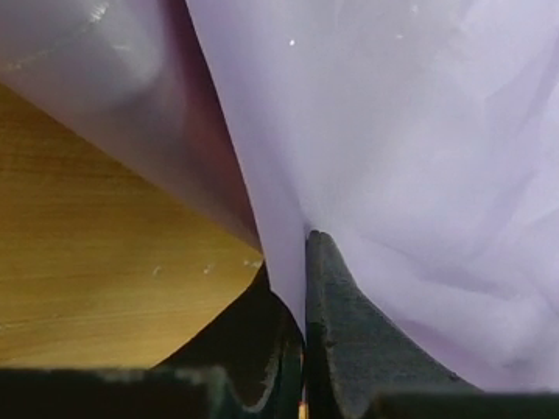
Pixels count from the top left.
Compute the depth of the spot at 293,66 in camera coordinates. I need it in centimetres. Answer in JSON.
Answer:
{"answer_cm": 15.8}
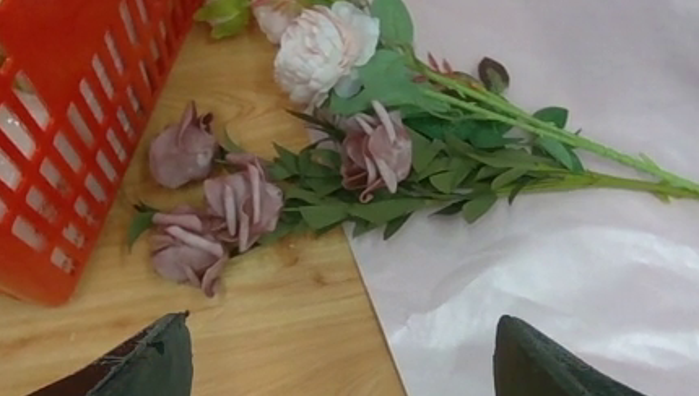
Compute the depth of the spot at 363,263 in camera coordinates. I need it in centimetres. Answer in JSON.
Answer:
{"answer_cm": 40.2}
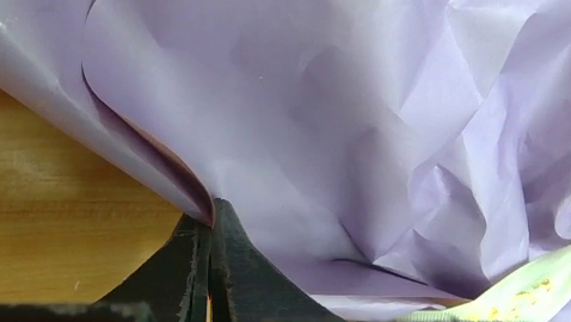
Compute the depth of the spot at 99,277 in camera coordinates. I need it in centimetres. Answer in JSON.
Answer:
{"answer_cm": 14.5}
